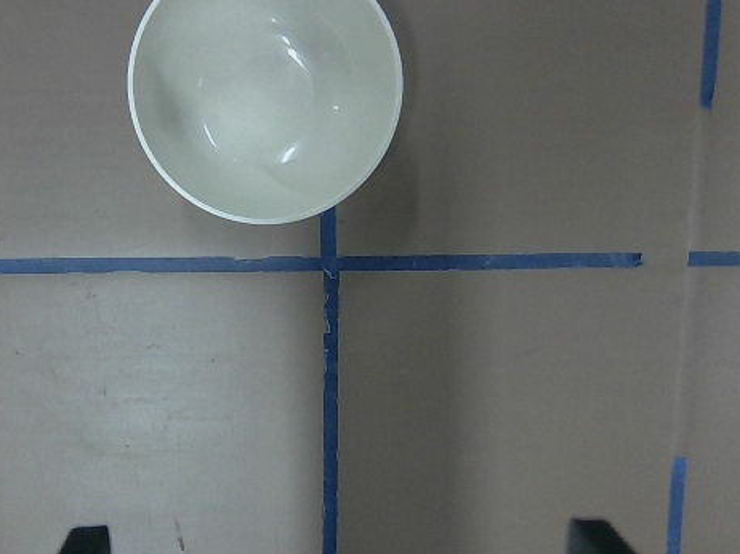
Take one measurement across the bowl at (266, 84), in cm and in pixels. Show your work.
True size ≈ 15.0 cm
Opposite edges: (128, 83), (401, 83)
Apparent size = 401 - 128 = 273 px
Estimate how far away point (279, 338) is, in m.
0.50
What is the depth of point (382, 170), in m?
0.48
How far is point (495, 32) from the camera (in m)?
0.47
